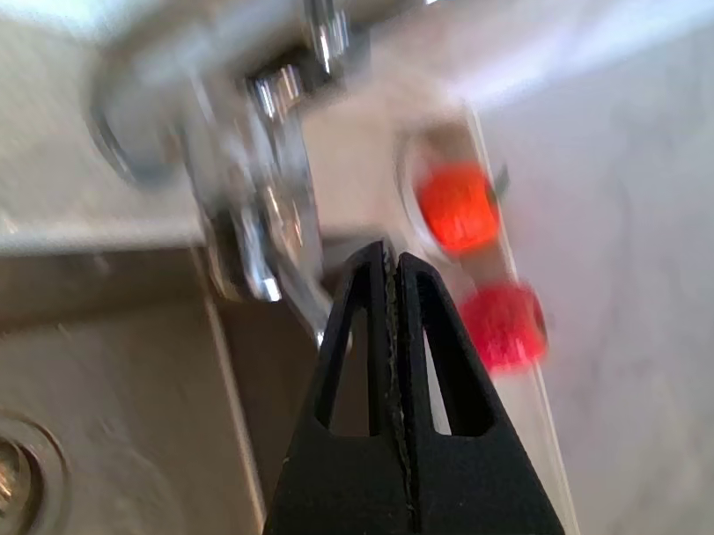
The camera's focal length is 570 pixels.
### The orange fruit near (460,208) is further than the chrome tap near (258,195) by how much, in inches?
10.4

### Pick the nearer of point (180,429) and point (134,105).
point (134,105)

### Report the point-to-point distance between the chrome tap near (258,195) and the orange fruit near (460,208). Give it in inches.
11.5

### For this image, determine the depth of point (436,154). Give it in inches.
20.9

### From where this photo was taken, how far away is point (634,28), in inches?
18.1

